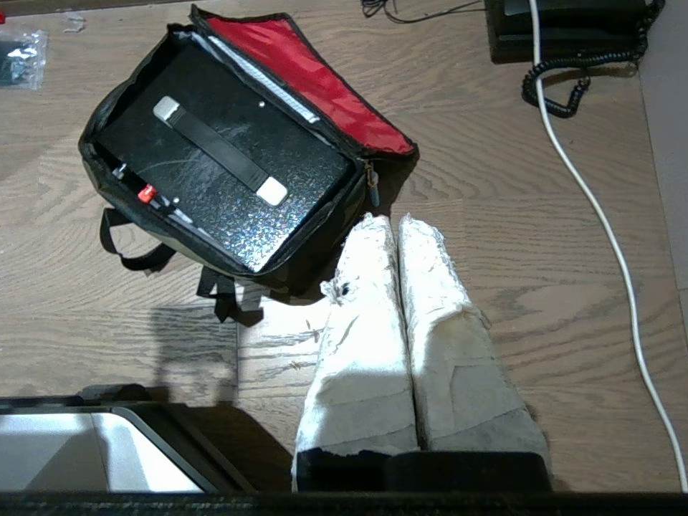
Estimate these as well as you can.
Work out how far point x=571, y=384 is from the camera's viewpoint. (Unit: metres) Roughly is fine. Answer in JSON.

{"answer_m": 0.61}

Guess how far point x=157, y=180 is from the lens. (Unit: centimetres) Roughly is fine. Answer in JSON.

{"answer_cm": 55}

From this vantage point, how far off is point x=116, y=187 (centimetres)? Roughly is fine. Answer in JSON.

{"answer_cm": 56}

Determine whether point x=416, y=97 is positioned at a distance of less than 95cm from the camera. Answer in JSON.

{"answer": true}

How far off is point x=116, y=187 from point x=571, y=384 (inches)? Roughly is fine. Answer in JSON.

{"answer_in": 25}

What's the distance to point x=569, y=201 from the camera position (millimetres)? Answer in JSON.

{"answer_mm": 657}

